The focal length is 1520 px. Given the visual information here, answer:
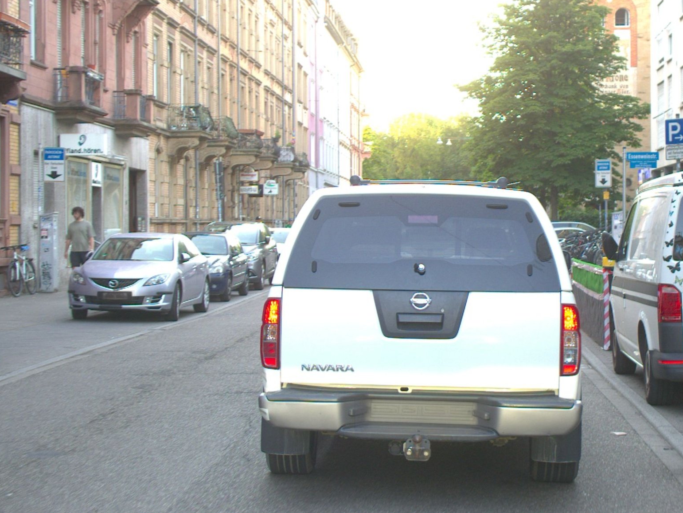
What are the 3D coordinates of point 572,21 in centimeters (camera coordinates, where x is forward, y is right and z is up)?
(6165, 938, 950)

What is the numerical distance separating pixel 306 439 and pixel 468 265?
199 cm

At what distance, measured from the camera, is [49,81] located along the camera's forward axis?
33994mm

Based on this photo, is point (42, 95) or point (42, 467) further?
point (42, 95)

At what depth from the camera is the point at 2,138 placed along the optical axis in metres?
30.9

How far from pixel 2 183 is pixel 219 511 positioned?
23.9 metres

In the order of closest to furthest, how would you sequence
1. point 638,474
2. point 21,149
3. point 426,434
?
point 426,434
point 638,474
point 21,149

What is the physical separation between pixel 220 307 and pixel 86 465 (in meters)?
18.8

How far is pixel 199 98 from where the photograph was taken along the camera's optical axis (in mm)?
52764

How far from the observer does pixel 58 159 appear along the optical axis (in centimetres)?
3311

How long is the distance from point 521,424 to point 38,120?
26.6 m

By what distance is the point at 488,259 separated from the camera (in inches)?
367

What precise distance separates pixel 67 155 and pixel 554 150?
31785 millimetres

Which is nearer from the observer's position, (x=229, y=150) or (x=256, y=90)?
(x=229, y=150)

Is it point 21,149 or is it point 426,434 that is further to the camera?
point 21,149

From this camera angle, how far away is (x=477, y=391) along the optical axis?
7863mm

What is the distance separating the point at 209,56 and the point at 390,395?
47359 millimetres

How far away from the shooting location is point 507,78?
63.1 m

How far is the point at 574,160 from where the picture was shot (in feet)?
196

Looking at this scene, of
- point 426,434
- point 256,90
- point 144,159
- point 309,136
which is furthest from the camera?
point 309,136

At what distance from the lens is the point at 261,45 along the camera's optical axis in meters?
68.1

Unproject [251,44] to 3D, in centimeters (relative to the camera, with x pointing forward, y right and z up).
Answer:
(6404, -381, 886)

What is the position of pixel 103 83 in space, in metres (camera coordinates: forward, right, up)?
(36.64, -5.75, 4.14)
